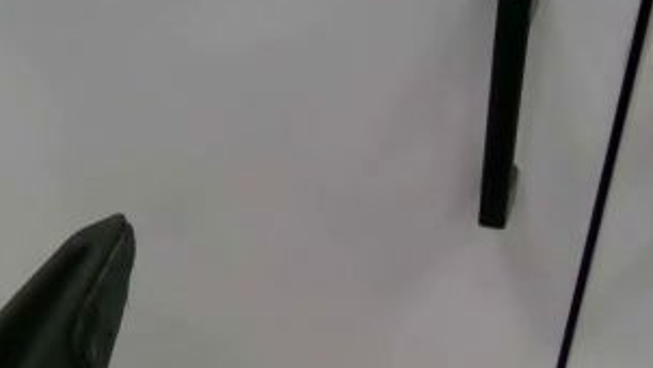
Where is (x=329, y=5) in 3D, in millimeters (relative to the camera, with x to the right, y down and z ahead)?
(1, -59, 242)

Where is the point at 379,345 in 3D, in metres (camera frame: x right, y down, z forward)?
(0.025, 0.076, 0.324)

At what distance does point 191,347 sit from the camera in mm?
386

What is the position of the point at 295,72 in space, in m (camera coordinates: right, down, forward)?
(-0.011, -0.040, 0.261)

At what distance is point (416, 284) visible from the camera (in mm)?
294

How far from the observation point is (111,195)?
34.0cm

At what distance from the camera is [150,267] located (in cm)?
35.8

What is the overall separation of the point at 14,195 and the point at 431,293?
0.733 feet

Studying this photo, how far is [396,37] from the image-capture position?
9.39 inches

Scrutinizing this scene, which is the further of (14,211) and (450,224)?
(14,211)

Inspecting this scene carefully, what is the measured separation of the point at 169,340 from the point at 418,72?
22.7 centimetres

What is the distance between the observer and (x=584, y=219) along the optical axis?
0.25 m

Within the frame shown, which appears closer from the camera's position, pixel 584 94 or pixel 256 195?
pixel 584 94

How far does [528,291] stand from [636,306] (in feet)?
0.13

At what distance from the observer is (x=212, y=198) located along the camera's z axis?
0.31m

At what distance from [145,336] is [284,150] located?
173 millimetres

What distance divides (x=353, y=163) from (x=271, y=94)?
0.132 feet

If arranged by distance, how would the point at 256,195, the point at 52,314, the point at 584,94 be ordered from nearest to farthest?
the point at 52,314, the point at 584,94, the point at 256,195

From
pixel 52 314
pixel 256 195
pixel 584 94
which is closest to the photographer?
pixel 52 314

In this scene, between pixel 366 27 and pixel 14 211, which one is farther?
pixel 14 211

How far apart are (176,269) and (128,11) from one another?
0.428ft

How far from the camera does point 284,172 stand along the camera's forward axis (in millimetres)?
289

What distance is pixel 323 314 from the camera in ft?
1.08
